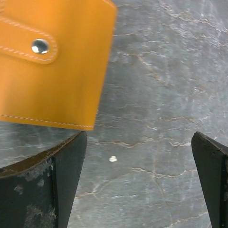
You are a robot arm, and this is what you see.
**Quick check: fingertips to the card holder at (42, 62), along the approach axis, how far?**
0.024 metres ahead.

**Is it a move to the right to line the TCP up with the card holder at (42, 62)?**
no

